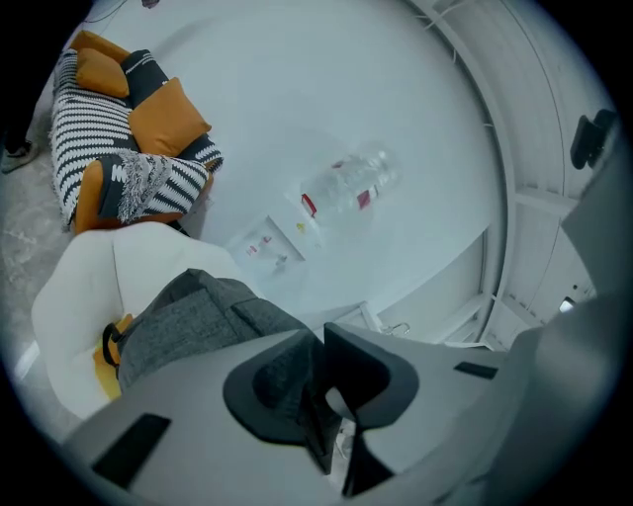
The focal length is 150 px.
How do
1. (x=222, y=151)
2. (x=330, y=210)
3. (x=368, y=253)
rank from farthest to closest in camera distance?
(x=368, y=253), (x=222, y=151), (x=330, y=210)

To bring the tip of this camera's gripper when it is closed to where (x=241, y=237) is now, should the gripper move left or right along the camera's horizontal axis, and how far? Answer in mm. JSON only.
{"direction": "left", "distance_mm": 298}

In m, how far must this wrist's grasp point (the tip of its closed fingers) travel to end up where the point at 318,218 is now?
0.544

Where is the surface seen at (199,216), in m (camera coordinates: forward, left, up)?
(0.796, 0.711, 0.221)

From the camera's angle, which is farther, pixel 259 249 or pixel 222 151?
pixel 222 151

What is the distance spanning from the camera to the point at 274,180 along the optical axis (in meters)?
0.763

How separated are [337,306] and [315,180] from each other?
955 millimetres

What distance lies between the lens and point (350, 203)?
0.582m

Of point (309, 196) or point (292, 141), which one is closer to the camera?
point (309, 196)

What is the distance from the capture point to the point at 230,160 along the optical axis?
2.288 feet

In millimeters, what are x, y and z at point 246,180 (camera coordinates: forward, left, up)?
(749, 368, 401)

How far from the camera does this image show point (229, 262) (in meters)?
0.527

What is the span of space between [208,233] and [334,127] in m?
0.983

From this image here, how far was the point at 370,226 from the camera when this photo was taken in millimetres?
910

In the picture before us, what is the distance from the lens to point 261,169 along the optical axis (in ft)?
2.410

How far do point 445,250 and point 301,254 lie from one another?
1.293 meters

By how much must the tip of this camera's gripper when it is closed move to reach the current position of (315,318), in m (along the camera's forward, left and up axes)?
(1.082, -0.010, -0.507)

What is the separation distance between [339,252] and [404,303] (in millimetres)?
1018

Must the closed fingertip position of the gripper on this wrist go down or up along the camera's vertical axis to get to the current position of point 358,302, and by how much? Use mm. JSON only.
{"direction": "down", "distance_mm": 366}

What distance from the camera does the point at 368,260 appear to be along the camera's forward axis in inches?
39.69

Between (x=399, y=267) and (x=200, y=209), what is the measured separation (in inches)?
56.87

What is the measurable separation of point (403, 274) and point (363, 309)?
43.1cm

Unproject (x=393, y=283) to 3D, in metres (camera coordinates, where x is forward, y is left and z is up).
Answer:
(1.124, -0.654, -0.254)

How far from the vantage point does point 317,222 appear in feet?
2.068

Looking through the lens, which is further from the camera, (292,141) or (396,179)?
(292,141)

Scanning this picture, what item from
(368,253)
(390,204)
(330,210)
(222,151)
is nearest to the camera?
(330,210)

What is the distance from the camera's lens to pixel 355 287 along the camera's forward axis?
1094mm
